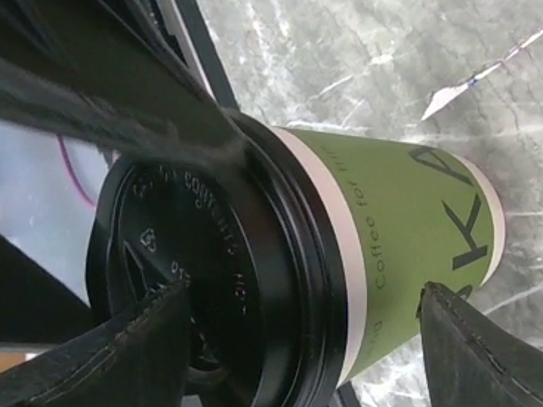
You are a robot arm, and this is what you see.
Prompt: The spot at (363,173) closer than 200 millimeters to the lens? (Y/N)
Response: Y

Prompt: The spot at (173,85) closer than 73 millimeters to the lens? (Y/N)
Response: N

Prompt: The spot at (454,25) closer than 90 millimeters to the lens? (Y/N)
Response: N

Prompt: The spot at (268,304) closer than 200 millimeters to the lens? (Y/N)
Response: Y

